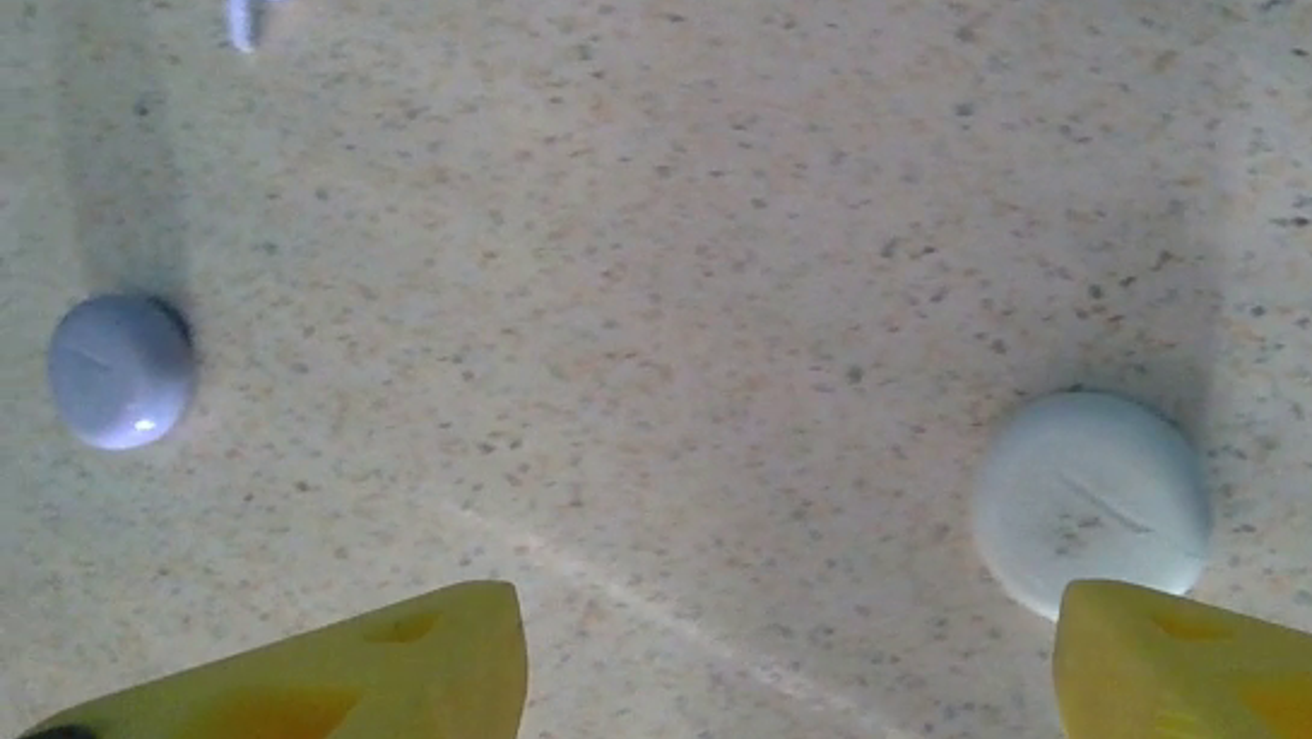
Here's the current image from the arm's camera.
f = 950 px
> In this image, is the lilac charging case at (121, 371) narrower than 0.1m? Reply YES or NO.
YES
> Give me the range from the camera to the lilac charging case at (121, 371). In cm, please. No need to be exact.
29
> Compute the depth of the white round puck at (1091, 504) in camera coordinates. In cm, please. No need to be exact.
19
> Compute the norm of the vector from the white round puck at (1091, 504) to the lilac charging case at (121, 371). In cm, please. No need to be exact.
28
